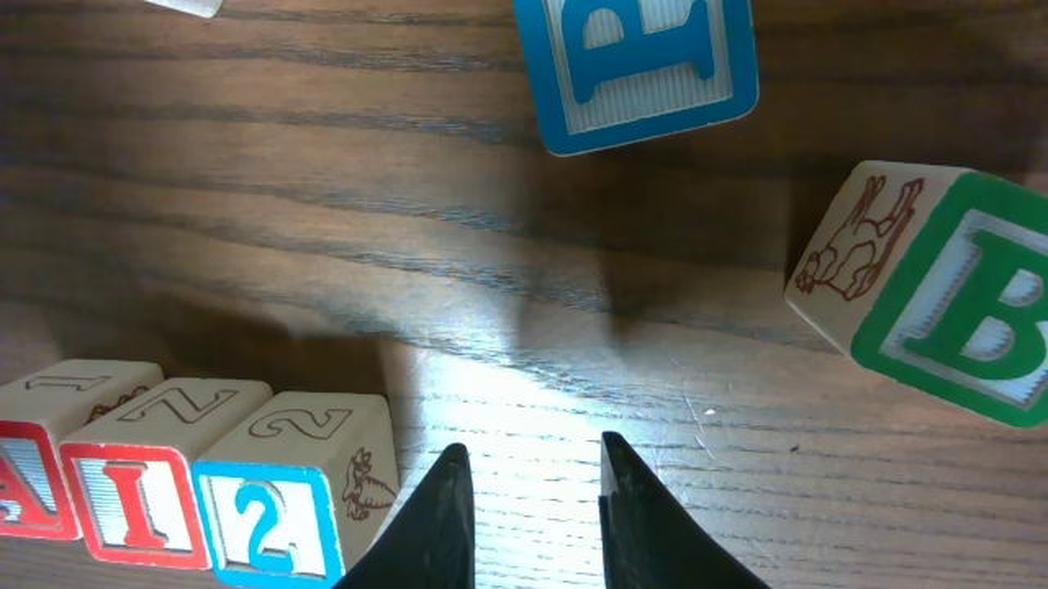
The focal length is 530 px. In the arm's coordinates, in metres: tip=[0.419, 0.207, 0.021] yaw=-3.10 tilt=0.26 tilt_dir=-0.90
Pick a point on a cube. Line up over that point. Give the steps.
Cube: at (297, 475)
Where the gripper would land: (537, 416)
Error right in the image ≈ -0.042 m
Error up in the image ≈ -0.001 m
Image right, in the arm's axes = (cos(yaw), sin(yaw)) = (cos(-3.10), sin(-3.10)) = (-0.999, -0.042)
Image up, in the arm's axes = (-sin(yaw), cos(yaw)) = (0.042, -0.999)
Move = error right × image right + error up × image up = -0.042 × (-0.999, -0.042) + (-0.001) × (0.042, -0.999) = (0.042, 0.003) m
Target = tip + move = (0.419, 0.207) + (0.042, 0.003) = (0.461, 0.210) m
Distance to move = √(0.042² + 0.003²) = 0.042 m
Lined up already (within 0.02 m)? 0.042 ≥ 0.02, so no
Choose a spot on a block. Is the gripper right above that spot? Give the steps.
Block: at (914, 285)
Where the gripper would land: (537, 416)
Error right in the image ≈ 0.057 m
Error up in the image ≈ 0.040 m
Image right, in the arm's axes = (cos(yaw), sin(yaw)) = (cos(-3.10), sin(-3.10)) = (-0.999, -0.042)
Image up, in the arm's axes = (-sin(yaw), cos(yaw)) = (0.042, -0.999)
Move = error right × image right + error up × image up = 0.057 × (-0.999, -0.042) + 0.040 × (0.042, -0.999) = (-0.055, -0.042) m
Target = tip + move = (0.419, 0.207) + (-0.055, -0.042) = (0.364, 0.165) m
Distance to move = √((-0.055)² + (-0.042)²) = 0.069 m
Lined up (within 0.02 m)? 0.069 ≥ 0.02, so no
